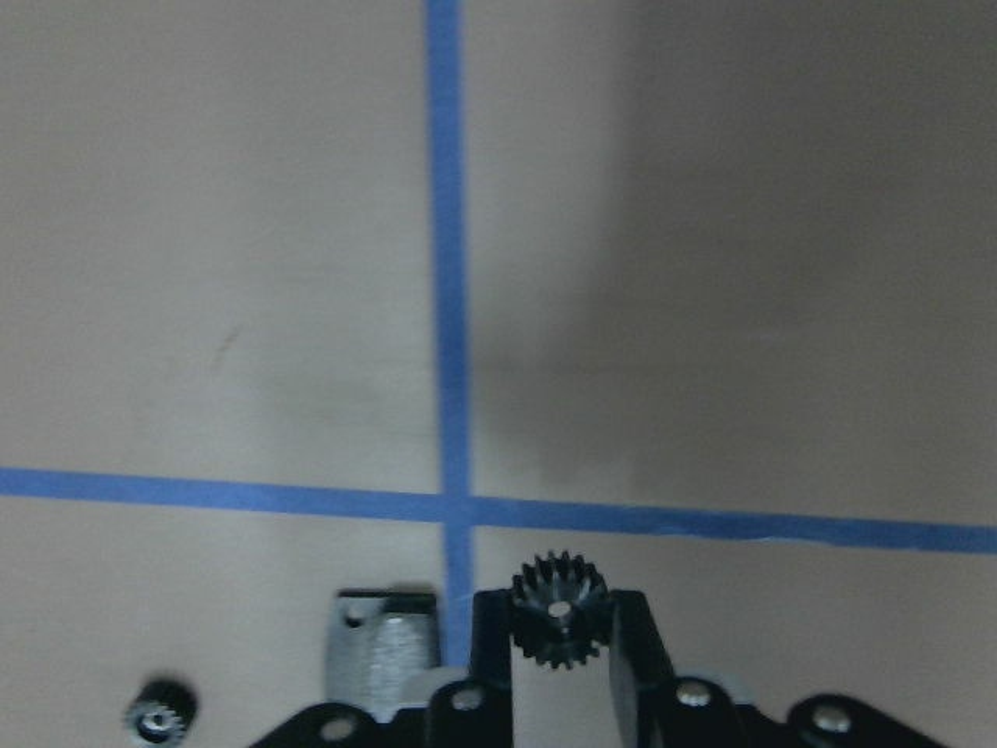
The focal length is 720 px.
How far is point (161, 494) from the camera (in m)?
0.237
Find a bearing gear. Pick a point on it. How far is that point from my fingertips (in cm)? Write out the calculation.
Where the fingertips would meet: pixel (558, 636), depth: about 16.0 cm
Bearing gear: pixel (563, 606), depth: about 15.4 cm
Ahead = object depth - fingertip depth = 15.4 - 16.0 = -0.6 cm
Right of the fingertips: about 0.0 cm
Down from the fingertips: about -0.8 cm
Total distance = sqrt(ahead^2 + right^2 + down^2) = sqrt((-0.6)^2 + 0.0^2 + (-0.8)^2) = 1.0 cm
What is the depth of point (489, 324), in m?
0.221
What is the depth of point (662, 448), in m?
0.229
